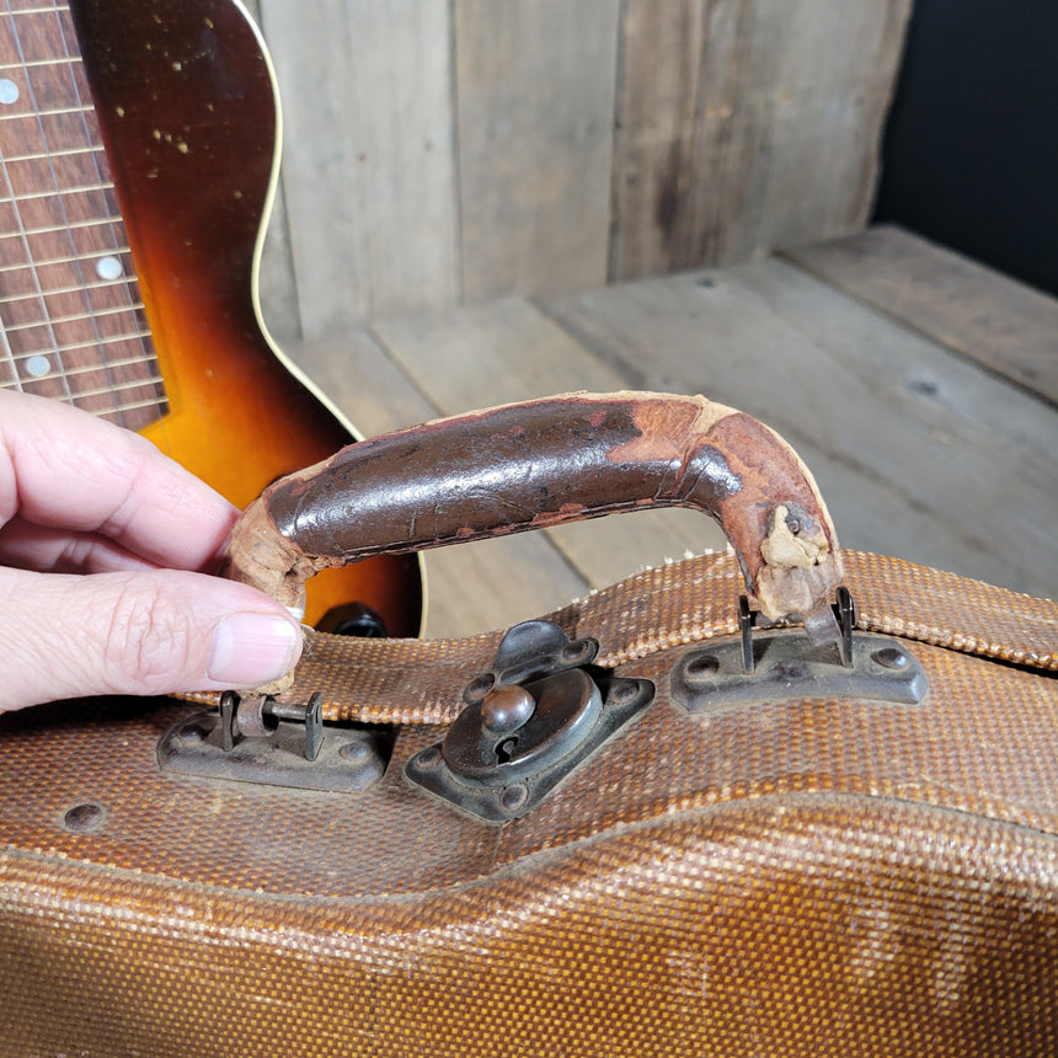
Depth to the guitar fret wire at column 84, row 346, please.
Answer:
Roughly 20.4 inches.
What's larger, the metal latch plate at column 796, row 673 or the leather handle loop at column 550, row 491?
Answer:
bigger is the leather handle loop
I'd like to know the distance between the guitar fret wire at column 84, row 346 and the metal latch plate at column 796, row 673.
Answer:
Looks like 10.6 inches.
Estimate how far from the lens the metal latch plate at column 796, row 673 is.
Answer:
The depth is 13.6 inches.
the depth at the leather handle loop at column 550, row 491?
Answer:
About 13.3 inches from the camera.
